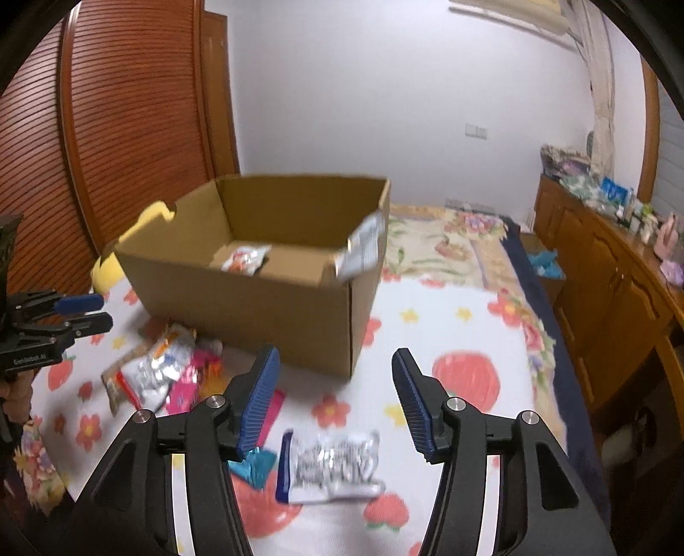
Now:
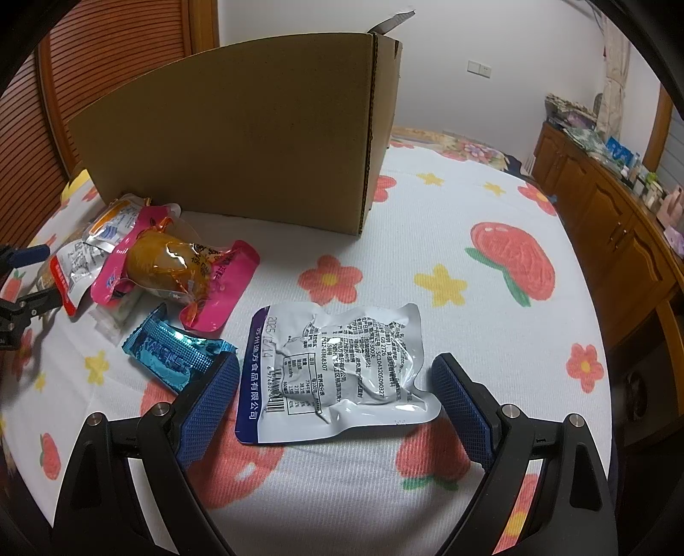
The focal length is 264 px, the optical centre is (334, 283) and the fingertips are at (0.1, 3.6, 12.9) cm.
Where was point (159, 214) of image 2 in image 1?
[210, 354]
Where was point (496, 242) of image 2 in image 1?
[452, 372]
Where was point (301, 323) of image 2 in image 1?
[312, 442]
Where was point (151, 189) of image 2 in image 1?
[194, 323]
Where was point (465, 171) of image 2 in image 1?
[440, 300]
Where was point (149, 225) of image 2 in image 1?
[205, 363]
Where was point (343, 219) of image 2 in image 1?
[339, 370]
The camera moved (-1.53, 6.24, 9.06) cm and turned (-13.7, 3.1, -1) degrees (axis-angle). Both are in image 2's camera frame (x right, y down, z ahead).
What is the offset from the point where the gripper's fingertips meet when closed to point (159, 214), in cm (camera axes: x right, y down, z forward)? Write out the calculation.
In image 1: (210, 354)
Lens distortion: too large to triangulate
Depth ≈ 14.9 cm
Right of the camera ≈ -12.1 cm
Down from the camera ≈ -4.7 cm
From the fingertips = (right, down, depth) - fingertips = (-12.1, -4.7, 14.9) - (0.1, 3.6, 12.9) = (-12.2, -8.3, 2.0) cm
Between the fingers? no
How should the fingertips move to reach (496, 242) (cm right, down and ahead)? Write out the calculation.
In image 1: (452, 372)
Lens distortion: too large to triangulate
Depth ≈ 17.1 cm
Right of the camera ≈ 12.3 cm
Down from the camera ≈ -3.1 cm
From the fingertips = (right, down, depth) - fingertips = (12.3, -3.1, 17.1) - (0.1, 3.6, 12.9) = (12.2, -6.7, 4.2) cm
Between the fingers? no
